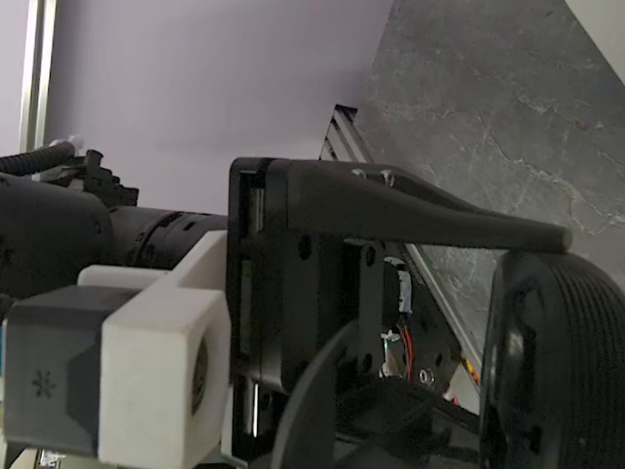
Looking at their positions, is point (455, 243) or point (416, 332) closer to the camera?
point (455, 243)

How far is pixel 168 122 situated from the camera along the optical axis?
2.370ft

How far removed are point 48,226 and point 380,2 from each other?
1.874 feet

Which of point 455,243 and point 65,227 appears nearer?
point 455,243

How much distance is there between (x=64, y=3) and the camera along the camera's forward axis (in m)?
0.624

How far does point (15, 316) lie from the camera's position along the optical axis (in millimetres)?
122

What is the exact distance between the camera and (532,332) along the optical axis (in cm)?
14.1

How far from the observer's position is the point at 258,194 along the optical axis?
189mm

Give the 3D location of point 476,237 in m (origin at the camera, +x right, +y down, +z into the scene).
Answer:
(0.046, 0.000, 0.168)

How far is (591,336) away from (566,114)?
276 millimetres

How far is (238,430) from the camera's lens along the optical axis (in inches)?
7.88

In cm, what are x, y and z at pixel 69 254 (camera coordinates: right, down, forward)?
(-9.1, 0.6, 21.1)

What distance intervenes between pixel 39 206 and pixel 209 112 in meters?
0.543

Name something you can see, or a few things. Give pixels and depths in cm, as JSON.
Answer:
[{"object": "black mouse", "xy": [566, 392], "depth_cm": 13.0}]

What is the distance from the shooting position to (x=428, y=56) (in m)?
0.545

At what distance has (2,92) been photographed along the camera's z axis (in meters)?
0.665

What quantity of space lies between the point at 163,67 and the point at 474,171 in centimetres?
40.7

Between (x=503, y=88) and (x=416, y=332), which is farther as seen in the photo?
(x=416, y=332)
